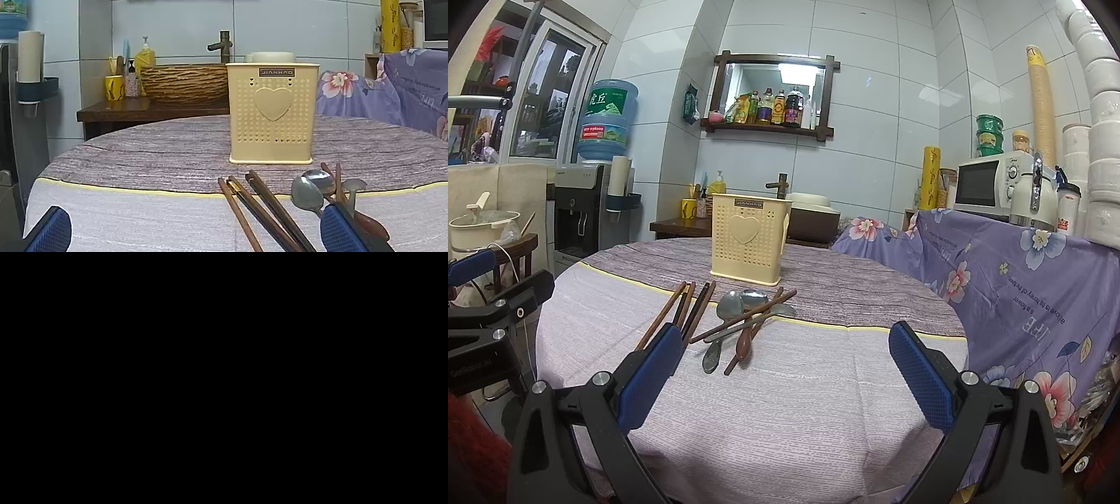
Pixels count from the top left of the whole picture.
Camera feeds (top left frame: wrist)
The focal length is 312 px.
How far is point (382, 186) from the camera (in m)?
0.36
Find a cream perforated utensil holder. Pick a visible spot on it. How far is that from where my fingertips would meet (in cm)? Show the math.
Where the fingertips would meet: pixel (195, 199), depth ~ 13.1 cm
Cream perforated utensil holder: pixel (272, 113), depth ~ 46.0 cm
Ahead = object depth - fingertip depth = 46.0 - 13.1 = 32.9 cm
Right of the fingertips ~ 11.6 cm
Down from the fingertips ~ -4.2 cm
Straight-line distance = sqrt(ahead**2 + right**2 + down**2) = sqrt(32.9**2 + 11.6**2 + (-4.2)**2) = 35.1 cm
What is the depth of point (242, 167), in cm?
46.8
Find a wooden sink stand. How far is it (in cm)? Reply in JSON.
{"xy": [144, 107], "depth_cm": 111.6}
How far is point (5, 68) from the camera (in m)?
0.84
